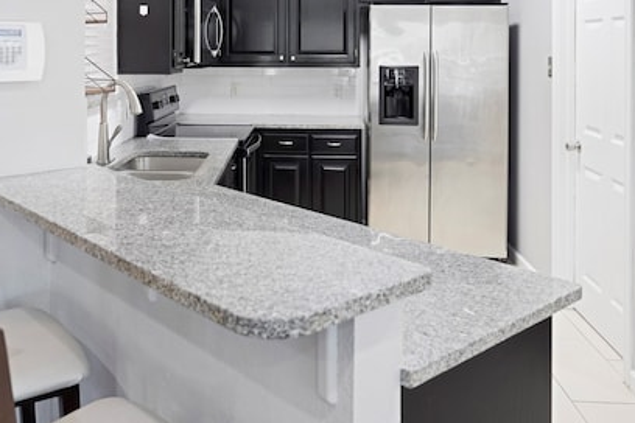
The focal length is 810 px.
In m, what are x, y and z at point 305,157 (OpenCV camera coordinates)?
(-0.09, -0.38, 5.69)

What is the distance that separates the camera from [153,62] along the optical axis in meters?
4.05

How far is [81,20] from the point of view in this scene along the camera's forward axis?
6.90 feet

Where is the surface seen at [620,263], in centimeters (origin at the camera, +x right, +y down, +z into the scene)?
(142, 25, 394)

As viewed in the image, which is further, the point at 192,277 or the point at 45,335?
the point at 45,335

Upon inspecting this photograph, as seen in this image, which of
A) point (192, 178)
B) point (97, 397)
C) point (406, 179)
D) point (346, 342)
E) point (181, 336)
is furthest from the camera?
point (406, 179)

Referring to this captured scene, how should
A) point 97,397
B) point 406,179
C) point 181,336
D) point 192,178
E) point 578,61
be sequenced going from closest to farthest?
point 181,336, point 97,397, point 192,178, point 578,61, point 406,179

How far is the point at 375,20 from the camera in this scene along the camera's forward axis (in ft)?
17.8

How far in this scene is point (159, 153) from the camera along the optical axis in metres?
3.94

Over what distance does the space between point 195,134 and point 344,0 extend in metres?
1.63

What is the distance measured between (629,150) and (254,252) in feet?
8.49

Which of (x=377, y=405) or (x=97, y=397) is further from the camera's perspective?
(x=97, y=397)

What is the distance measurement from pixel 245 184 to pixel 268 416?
3.69 m

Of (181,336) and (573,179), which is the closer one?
(181,336)

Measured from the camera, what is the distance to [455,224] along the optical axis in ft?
18.4

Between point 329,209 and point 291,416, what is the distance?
4.56 metres

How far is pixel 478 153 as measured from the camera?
5.54 metres

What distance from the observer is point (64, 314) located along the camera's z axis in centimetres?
199

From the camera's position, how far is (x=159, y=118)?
5.03 m

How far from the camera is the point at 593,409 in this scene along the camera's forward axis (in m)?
3.24

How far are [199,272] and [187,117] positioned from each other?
521 cm

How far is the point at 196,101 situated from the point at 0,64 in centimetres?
443

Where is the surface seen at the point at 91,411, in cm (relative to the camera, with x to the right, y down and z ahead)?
(-38, 34, 132)
